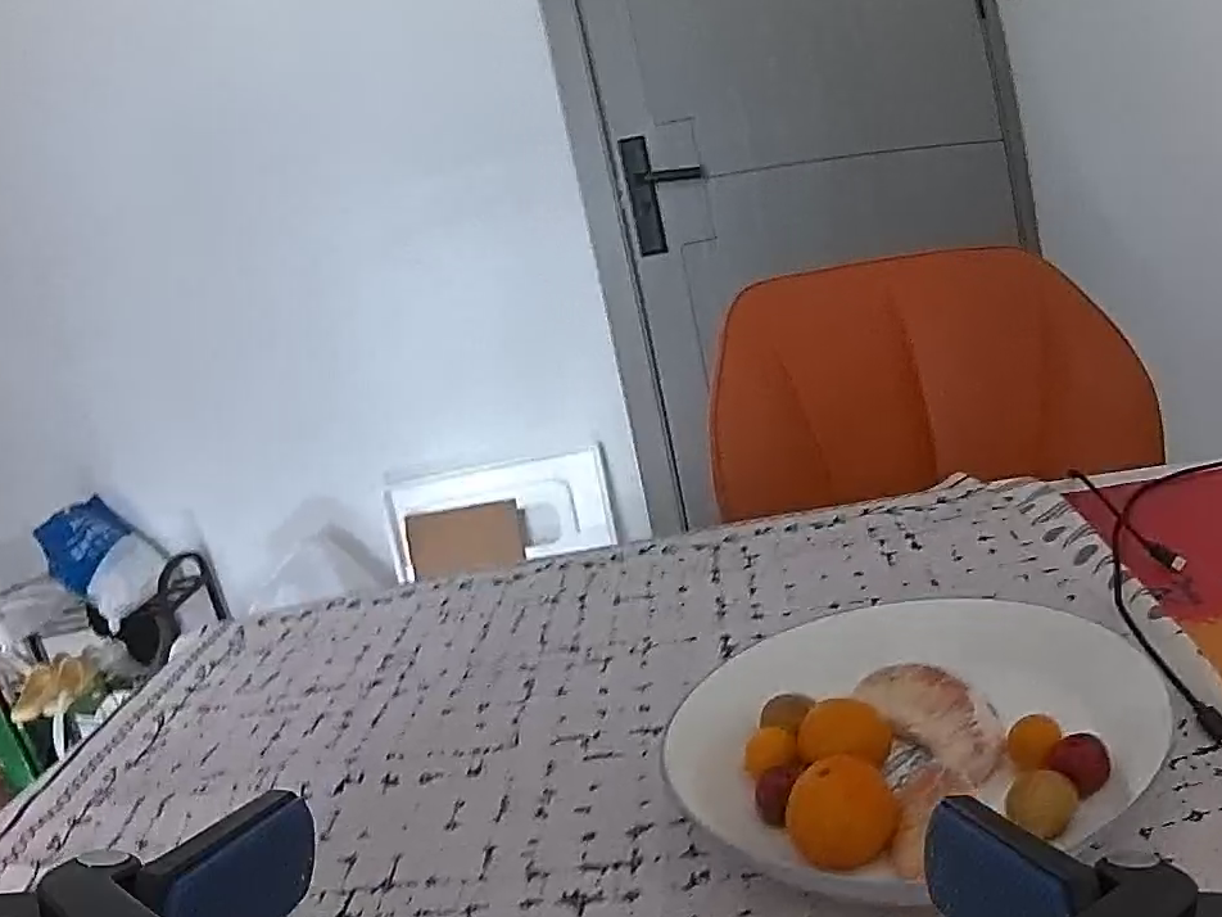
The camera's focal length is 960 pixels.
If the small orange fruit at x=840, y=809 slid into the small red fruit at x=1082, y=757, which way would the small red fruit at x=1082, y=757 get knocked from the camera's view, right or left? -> Right.
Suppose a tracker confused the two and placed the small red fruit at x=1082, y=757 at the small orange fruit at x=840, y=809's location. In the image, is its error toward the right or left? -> Left.
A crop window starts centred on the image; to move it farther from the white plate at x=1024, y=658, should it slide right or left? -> Left.
